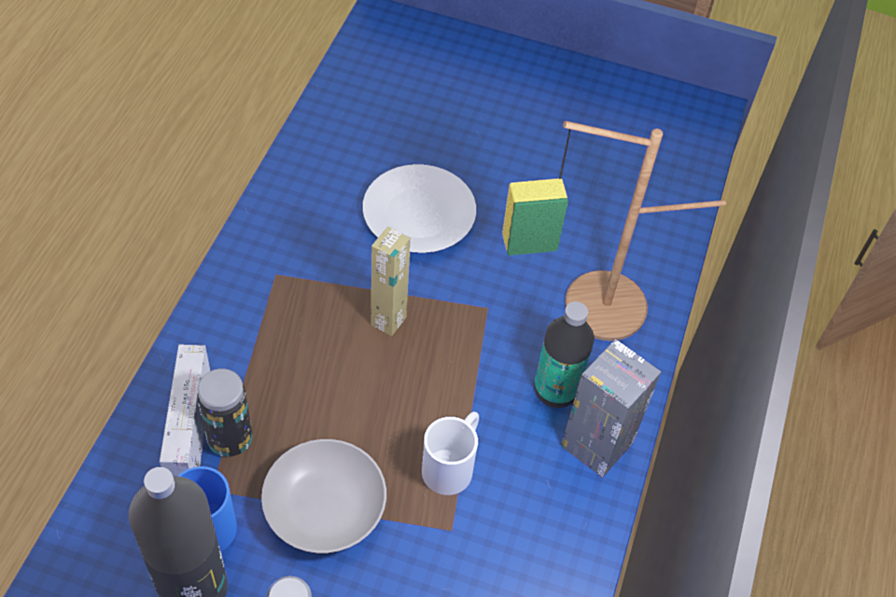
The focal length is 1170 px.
which of the bowl at pixel x=324, y=495 and the point at x=440, y=235 does the camera see from farther away
point at x=440, y=235
Can you tell how far the mug at pixel x=450, y=448 is from the camera in centimetres? Leave out the unit.
163
what is distance of the jar at pixel x=224, y=412 to the camera
[centimetres] Leave out the unit.
151
Guess how far the bottle at pixel x=177, y=536 is from the lens. [centimetres] Leave out the unit.
129
distance camera the point at x=793, y=46
[centimetres] Leave out the unit.
352
depth of the point at x=549, y=402
[centimetres] Leave out the unit.
168
I'd like the distance from the camera to the point at x=871, y=265. [centimetres] Leave out the unit.
260
Is it the case that the point at x=841, y=77 is closer to the camera than the point at x=251, y=6?
Yes
